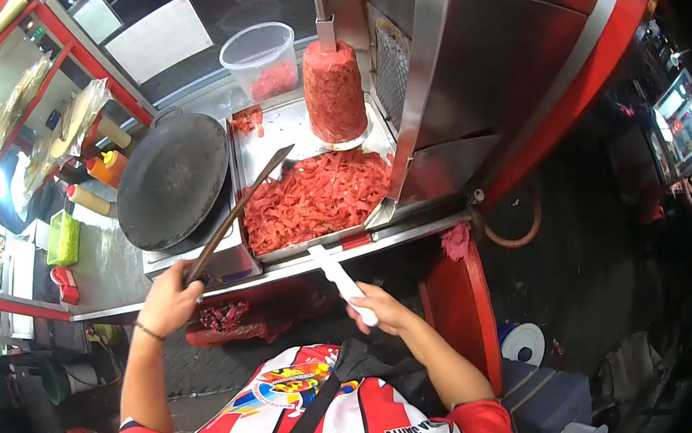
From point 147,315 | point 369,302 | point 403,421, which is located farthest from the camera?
point 369,302

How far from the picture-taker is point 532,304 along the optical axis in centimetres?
151.2

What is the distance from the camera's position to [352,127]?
0.461 m

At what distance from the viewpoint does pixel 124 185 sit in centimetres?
49.6

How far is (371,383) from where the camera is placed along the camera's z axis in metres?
0.352

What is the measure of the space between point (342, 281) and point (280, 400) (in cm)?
26.8

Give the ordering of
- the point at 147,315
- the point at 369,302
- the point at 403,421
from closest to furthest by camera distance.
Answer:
the point at 403,421, the point at 147,315, the point at 369,302

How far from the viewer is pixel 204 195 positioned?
468 millimetres

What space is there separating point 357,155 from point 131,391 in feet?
2.036

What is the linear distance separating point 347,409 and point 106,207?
1008mm

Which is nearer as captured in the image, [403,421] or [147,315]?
[403,421]

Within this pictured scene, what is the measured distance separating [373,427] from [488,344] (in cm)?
43.7

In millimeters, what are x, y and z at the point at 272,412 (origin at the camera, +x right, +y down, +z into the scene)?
(-83, 243, 254)

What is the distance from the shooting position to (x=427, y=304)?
3.720ft

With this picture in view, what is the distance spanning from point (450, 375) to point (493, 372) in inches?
8.93

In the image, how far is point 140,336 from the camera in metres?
0.249

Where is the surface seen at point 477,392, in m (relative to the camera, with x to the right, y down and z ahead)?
(0.248, 0.312, 0.360)

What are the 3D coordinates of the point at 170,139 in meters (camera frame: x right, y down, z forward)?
(-0.421, -0.193, 0.527)

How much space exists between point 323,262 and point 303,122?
35.5 centimetres

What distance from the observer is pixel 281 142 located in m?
0.632

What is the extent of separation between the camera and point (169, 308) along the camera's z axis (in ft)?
0.928
